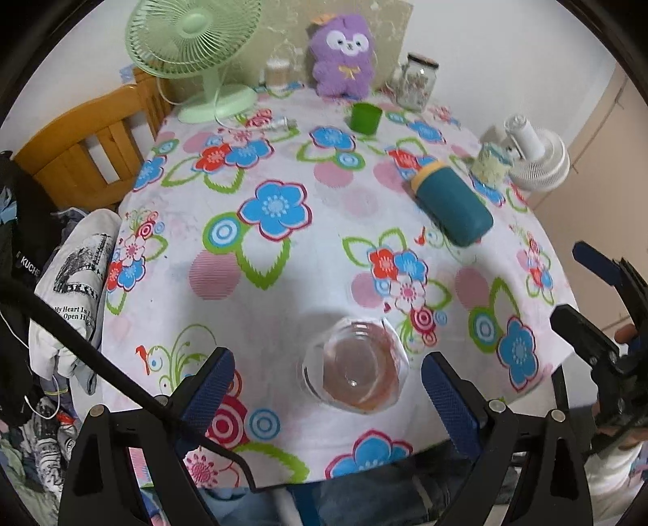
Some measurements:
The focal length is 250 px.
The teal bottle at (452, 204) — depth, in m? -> Estimated at 0.260 metres.
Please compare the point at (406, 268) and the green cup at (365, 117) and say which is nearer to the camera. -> That would be the point at (406, 268).
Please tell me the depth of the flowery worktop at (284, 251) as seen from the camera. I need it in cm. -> Roughly 25.5 centimetres.
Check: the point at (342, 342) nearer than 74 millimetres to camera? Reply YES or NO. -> NO.
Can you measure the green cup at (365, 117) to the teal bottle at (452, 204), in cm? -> roughly 21.2 centimetres
